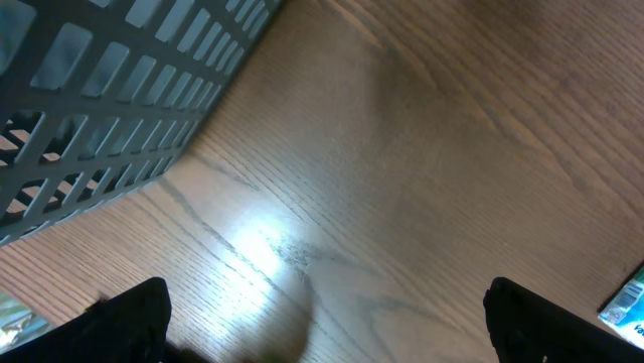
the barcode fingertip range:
0.36 metres
